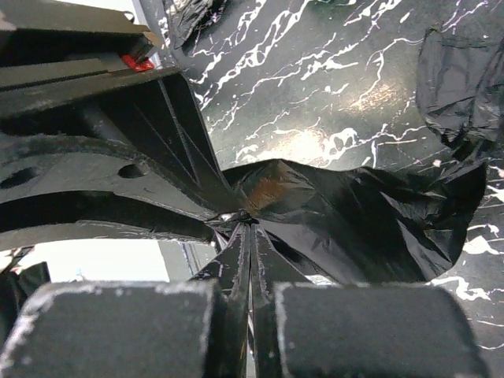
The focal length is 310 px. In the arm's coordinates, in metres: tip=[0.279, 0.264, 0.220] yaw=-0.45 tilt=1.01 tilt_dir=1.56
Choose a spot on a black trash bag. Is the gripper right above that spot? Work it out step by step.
Black trash bag: at (459, 70)
Where the gripper would land: (367, 210)
Offset right in the image ≈ 0.084 m
Offset up in the image ≈ 0.123 m
Image right, in the arm's axes = (cos(yaw), sin(yaw)) = (cos(-0.45), sin(-0.45)) = (0.900, -0.435)
Image up, in the arm's axes = (-sin(yaw), cos(yaw)) = (0.435, 0.900)
Move = offset right · image right + offset up · image up = 0.084 · (0.900, -0.435) + 0.123 · (0.435, 0.900) = (0.129, 0.074) m
New position = tip + move = (0.279, 0.264) + (0.129, 0.074) = (0.408, 0.338) m
Distance to move = √(0.129² + 0.074²) = 0.149 m
Lined up (within 0.02 m)? 0.149 ≥ 0.02, so no
